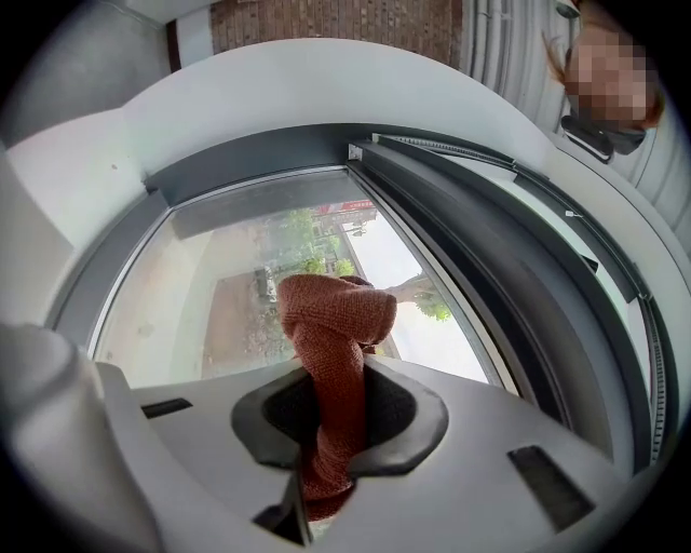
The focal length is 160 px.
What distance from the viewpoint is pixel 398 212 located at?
241 millimetres

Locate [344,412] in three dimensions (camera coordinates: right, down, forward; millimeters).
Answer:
(1, 74, 71)

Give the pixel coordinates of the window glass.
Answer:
(205,292)

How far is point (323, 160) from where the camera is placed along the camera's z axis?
41.5cm

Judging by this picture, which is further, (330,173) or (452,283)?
(330,173)

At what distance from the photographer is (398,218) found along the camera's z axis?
9.53 inches

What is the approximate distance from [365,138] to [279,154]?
246 millimetres

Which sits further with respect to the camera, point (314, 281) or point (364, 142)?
point (364, 142)

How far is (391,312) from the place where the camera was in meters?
0.08

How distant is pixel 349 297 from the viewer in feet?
0.27

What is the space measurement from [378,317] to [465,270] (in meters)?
0.13

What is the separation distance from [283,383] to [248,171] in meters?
0.52

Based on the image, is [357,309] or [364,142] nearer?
[357,309]

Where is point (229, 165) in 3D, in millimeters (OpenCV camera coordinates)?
(-314, -292, 347)

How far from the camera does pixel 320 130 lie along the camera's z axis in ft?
1.15

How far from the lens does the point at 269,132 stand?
1.049 ft

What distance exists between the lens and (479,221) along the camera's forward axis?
0.419 feet

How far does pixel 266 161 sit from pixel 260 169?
0.087ft
